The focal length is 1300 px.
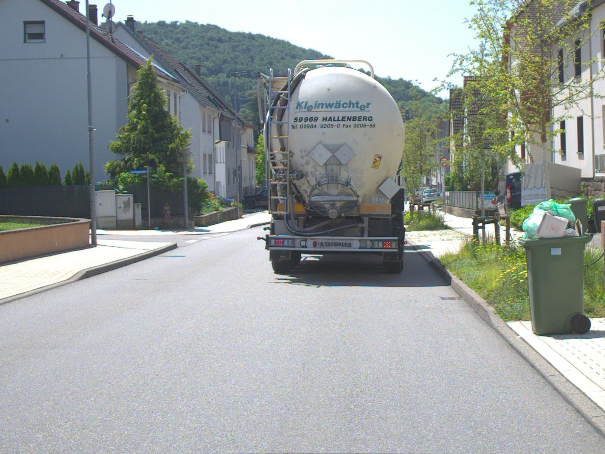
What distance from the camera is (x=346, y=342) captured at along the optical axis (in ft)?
44.1

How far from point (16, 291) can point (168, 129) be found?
1339 inches

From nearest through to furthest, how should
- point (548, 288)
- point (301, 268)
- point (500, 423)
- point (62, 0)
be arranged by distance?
point (500, 423) < point (548, 288) < point (301, 268) < point (62, 0)

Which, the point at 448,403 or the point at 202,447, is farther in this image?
the point at 448,403

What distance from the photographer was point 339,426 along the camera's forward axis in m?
8.69

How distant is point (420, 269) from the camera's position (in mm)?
26351

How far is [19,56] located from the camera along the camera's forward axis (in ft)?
188

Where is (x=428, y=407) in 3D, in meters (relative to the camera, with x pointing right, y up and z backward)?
(0.92, -1.31, -9.43)

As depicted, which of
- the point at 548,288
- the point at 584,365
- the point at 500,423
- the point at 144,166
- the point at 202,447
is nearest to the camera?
the point at 202,447

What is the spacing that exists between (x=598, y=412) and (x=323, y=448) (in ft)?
7.36

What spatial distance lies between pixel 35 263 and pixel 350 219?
6290mm

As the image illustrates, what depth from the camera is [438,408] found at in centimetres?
935

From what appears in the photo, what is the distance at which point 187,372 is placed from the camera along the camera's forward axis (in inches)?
441

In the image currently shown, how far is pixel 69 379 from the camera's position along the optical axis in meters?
10.8

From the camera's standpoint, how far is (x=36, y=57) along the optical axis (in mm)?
57117

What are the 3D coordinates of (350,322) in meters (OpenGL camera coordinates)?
(0.58, -1.13, -15.45)

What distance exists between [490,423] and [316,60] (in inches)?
576

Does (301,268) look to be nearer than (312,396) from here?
No

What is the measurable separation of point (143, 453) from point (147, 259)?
21303mm

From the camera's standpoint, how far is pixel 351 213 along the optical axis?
22.4 m

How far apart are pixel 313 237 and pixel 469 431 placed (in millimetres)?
13652

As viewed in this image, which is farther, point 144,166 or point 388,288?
point 144,166

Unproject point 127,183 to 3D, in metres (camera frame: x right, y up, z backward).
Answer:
(-7.10, 1.76, -52.76)
